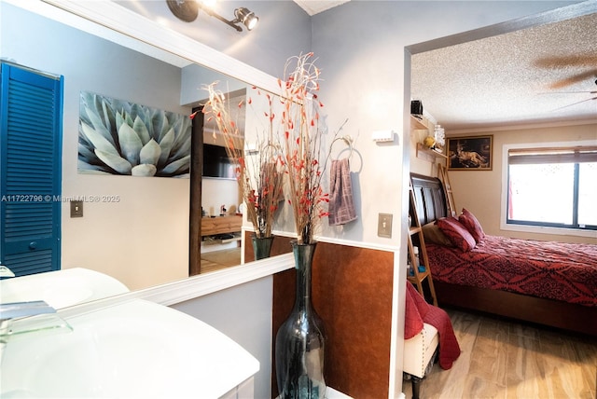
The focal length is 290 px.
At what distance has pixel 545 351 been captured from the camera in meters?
2.53

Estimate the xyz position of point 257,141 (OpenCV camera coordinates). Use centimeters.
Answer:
(-23, -33, 164)

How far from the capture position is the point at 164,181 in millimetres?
1246

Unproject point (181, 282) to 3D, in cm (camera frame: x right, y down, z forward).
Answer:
(-50, 35, 124)

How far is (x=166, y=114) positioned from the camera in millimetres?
1233

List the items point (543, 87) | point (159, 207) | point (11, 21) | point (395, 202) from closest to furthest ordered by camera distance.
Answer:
1. point (11, 21)
2. point (159, 207)
3. point (395, 202)
4. point (543, 87)

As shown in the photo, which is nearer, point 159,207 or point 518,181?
point 159,207

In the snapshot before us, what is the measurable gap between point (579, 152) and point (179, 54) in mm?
5856

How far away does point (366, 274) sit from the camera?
5.62ft

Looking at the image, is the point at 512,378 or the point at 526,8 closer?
the point at 526,8

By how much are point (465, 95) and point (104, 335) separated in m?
3.98

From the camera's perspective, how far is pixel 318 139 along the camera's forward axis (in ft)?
6.22

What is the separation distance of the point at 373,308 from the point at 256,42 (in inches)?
63.3

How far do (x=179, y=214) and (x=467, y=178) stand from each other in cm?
543

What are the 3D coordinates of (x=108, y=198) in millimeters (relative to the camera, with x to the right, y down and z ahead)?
(-688, -5, 1059)

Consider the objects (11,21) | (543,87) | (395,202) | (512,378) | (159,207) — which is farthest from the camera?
(543,87)

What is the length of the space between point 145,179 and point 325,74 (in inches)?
50.3

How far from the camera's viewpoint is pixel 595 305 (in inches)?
98.2

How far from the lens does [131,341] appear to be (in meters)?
0.78

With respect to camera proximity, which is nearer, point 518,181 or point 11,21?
point 11,21

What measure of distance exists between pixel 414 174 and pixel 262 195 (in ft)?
8.04

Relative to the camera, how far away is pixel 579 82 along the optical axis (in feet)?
9.80

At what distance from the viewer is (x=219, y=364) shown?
0.67 m
